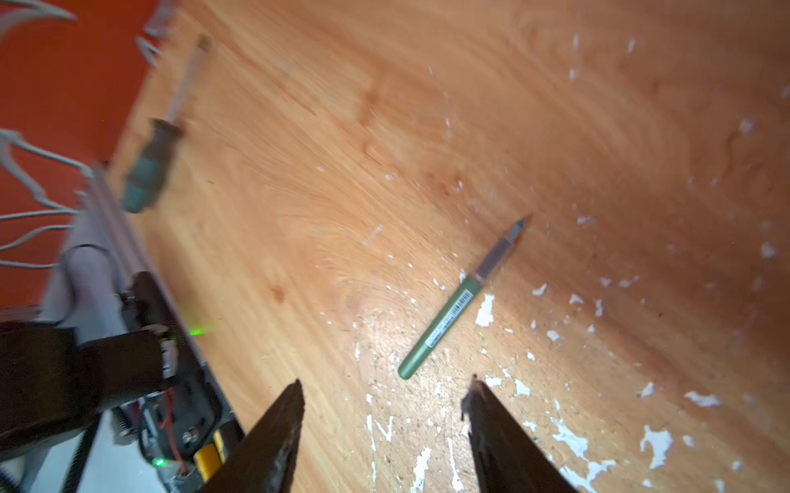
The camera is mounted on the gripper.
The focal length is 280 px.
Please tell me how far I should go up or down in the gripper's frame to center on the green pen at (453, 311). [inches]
Shift 1.1 in down.

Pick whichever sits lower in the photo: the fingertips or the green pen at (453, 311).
In the photo, the fingertips appear lower than the green pen at (453, 311).

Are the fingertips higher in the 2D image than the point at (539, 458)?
Yes.

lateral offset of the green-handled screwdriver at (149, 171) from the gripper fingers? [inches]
Best guess: 10.9 in to the left.

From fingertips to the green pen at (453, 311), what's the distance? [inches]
That's about 3.5 in.

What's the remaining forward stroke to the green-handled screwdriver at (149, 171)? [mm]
253 mm.

